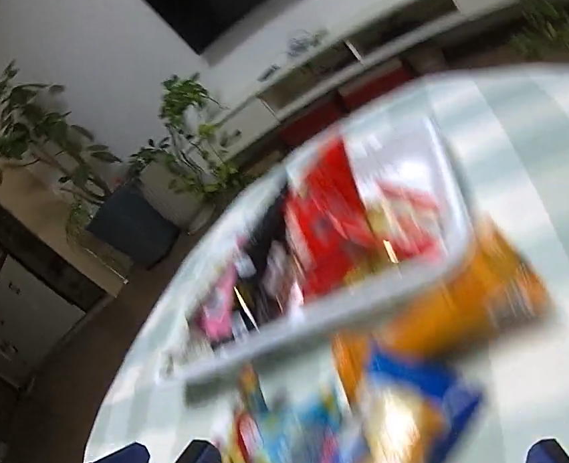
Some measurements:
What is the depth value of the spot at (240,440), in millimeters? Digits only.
186
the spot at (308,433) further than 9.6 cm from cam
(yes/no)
yes
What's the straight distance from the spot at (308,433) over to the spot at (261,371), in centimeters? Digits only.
12
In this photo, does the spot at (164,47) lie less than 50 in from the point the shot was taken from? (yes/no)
no
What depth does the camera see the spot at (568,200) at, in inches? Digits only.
8
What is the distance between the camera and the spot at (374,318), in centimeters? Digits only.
24
